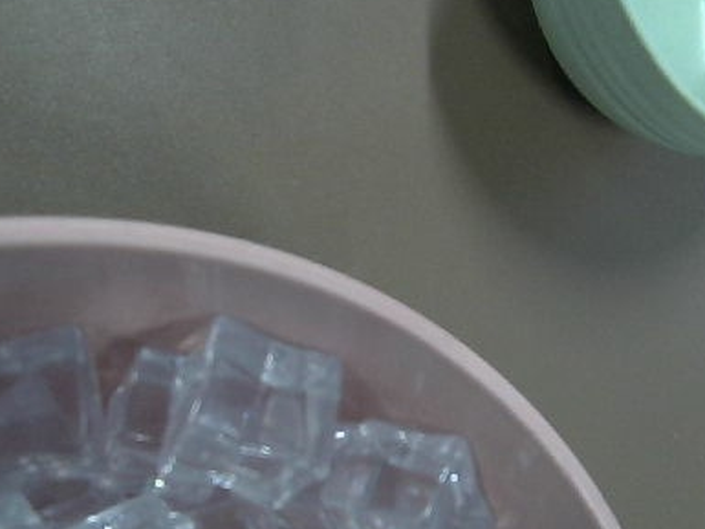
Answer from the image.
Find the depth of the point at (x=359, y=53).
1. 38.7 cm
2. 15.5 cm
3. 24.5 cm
3
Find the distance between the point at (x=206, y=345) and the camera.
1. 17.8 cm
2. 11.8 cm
1
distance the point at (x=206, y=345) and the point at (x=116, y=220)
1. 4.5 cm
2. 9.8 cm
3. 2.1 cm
1
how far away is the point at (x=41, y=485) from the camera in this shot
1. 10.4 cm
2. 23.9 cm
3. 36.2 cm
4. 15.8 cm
4
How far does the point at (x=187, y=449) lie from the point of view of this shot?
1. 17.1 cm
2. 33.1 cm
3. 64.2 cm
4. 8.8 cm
1
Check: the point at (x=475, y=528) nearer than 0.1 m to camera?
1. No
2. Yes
1
